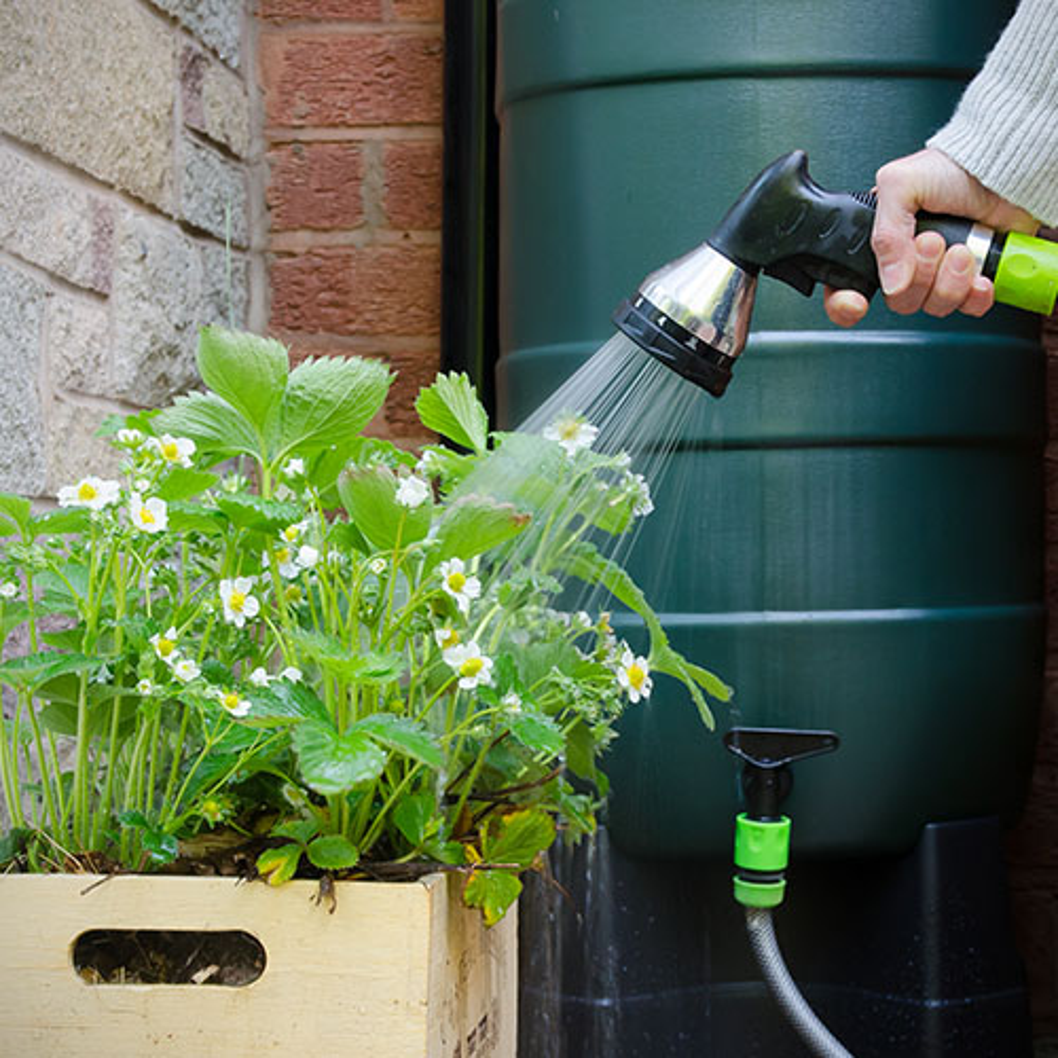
Prompt: For the log: distance between the black nozzle handle at pixel x=815, y=231 and the green hose connector at pixel x=760, y=860?
Response: Close to 0.46 m.

Prompt: Estimate depth: the spot at pixel x=959, y=701.
Response: The camera is 1.53 m from the spot at pixel x=959, y=701.

Prompt: How far away does the green hose connector at pixel x=760, y=860 sit from the point where this was shot?
Response: Roughly 1.45 m.

Prompt: What's the z-distance of the spot at pixel x=257, y=153 from the camera?
Response: Approximately 1.87 m.

Prompt: How far does the spot at pixel x=221, y=301 lie from the point of view of this shot?
Response: Around 1.78 m.

Prompt: Which object lies further away from the lens, the spot at pixel x=111, y=144 or the black nozzle handle at pixel x=815, y=231?
Response: The spot at pixel x=111, y=144, I'd say.

